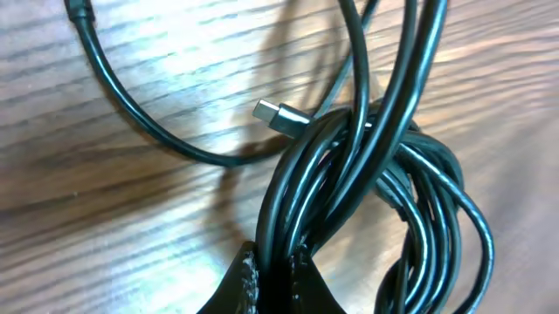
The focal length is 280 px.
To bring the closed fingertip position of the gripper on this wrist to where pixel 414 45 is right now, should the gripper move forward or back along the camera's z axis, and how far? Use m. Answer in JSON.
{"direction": "back", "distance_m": 0.020}

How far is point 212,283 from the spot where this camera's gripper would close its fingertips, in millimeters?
52

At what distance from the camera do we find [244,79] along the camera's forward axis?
0.124m

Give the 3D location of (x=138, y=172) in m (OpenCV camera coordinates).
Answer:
(-0.056, 0.006, 0.111)

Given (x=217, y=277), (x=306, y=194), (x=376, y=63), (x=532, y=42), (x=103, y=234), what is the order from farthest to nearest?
(x=532, y=42)
(x=376, y=63)
(x=217, y=277)
(x=103, y=234)
(x=306, y=194)

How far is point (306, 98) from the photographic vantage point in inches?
5.39

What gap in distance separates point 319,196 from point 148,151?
0.070m

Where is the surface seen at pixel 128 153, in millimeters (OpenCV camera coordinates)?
(-58, -2, 109)

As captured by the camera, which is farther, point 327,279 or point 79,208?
point 327,279

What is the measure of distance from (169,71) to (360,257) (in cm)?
14.0

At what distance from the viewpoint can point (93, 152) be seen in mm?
104

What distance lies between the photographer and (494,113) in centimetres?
20.0

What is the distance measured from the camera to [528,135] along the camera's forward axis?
0.729 feet

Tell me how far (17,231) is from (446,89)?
22.2cm

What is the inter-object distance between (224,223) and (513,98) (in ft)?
0.738

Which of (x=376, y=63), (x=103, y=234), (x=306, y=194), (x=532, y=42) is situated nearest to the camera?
(x=306, y=194)

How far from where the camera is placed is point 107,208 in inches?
4.26

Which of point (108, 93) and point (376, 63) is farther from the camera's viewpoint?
point (376, 63)

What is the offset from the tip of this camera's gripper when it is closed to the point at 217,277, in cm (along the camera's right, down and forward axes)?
(-2.8, 2.2, 3.5)

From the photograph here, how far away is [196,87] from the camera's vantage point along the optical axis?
0.116m

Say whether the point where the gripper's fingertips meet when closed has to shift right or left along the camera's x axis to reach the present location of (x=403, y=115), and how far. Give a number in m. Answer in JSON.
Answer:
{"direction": "right", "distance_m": 0.035}

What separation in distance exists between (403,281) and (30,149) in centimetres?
15.1

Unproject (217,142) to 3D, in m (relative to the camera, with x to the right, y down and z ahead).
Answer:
(-0.027, -0.006, 0.122)

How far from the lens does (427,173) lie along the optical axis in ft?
0.363

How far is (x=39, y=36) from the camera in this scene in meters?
0.093

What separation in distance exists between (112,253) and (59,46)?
0.078 metres

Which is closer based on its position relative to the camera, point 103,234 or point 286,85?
point 103,234
